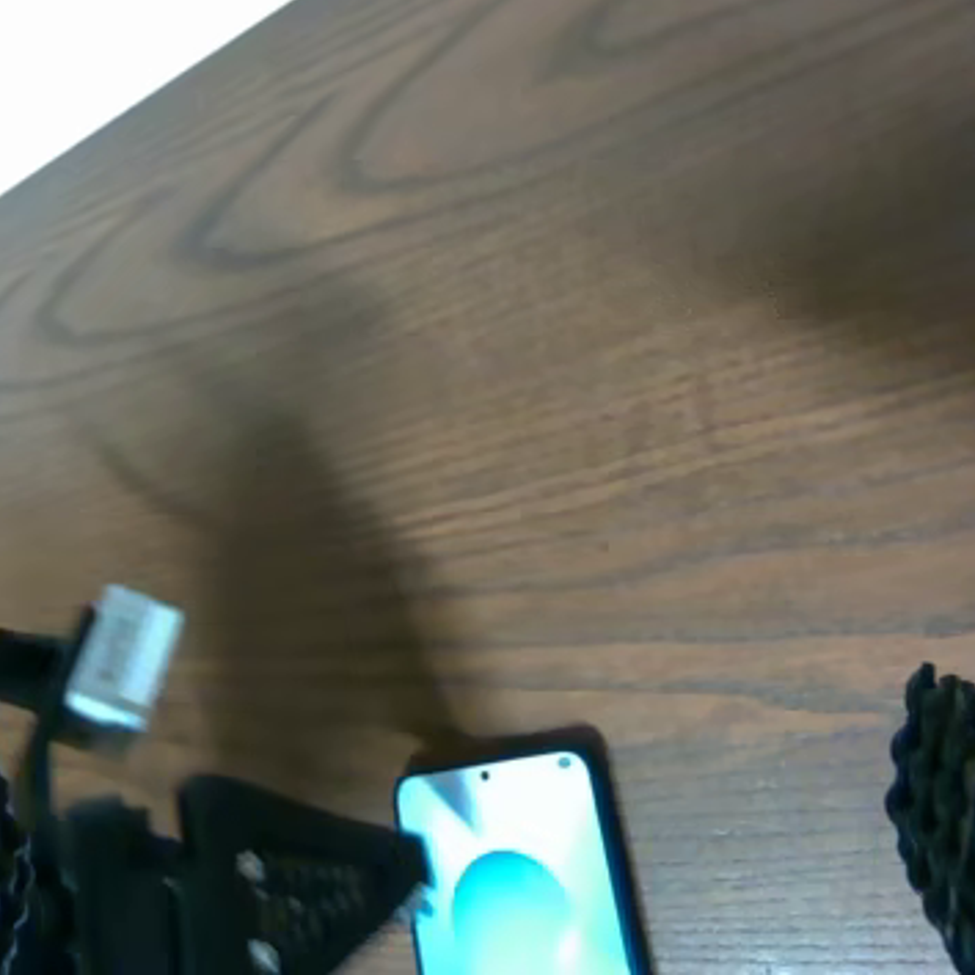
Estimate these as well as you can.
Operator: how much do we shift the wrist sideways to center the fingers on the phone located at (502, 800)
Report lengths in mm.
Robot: right 24 millimeters
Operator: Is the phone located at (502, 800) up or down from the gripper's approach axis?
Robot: down
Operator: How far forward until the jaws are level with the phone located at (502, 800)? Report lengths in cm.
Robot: 14.1 centimeters
